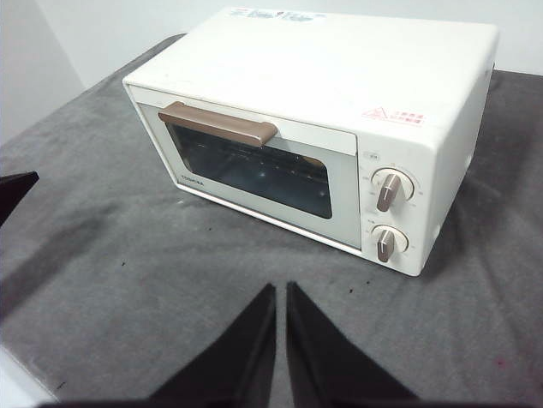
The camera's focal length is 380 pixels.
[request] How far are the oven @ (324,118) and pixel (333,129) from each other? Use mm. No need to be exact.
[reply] 13 mm
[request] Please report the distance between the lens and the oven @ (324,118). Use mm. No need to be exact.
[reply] 327 mm
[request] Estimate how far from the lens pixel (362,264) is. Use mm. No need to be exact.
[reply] 458 mm
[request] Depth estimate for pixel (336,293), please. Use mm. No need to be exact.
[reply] 439 mm
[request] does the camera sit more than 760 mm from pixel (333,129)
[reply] nope
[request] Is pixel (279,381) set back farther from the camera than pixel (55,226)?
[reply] nope
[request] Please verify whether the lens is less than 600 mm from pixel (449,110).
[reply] yep
